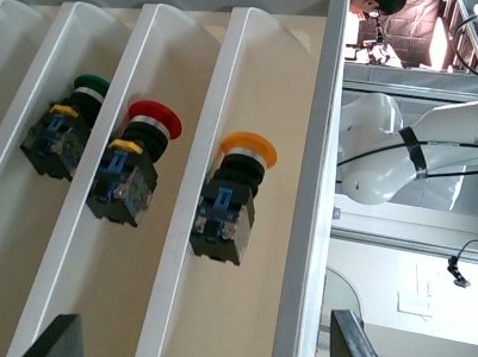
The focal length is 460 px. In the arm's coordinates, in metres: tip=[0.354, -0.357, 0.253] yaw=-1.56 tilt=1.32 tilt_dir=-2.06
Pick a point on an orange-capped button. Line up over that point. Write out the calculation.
Orange-capped button: at (231, 185)
Spot straight below the gripper: left of the picture
Error right in the picture ≈ 0.104 m
Error up in the picture ≈ -0.016 m
Picture right, in the arm's axes = (cos(yaw), sin(yaw)) = (cos(-1.56), sin(-1.56)) = (0.011, -1.000)
Picture up, in the arm's axes = (-sin(yaw), cos(yaw)) = (1.000, 0.011)
Move = error right × picture right + error up × picture up = 0.104 × (0.011, -1.000) + (-0.016) × (1.000, 0.011) = (-0.015, -0.104) m
New position = tip + move = (0.354, -0.357) + (-0.015, -0.104) = (0.339, -0.461) m
Length of the move = √((-0.015)² + (-0.104)²) = 0.105 m
Lined up before the move (within 0.02 m)? 0.105 ≥ 0.02, so no
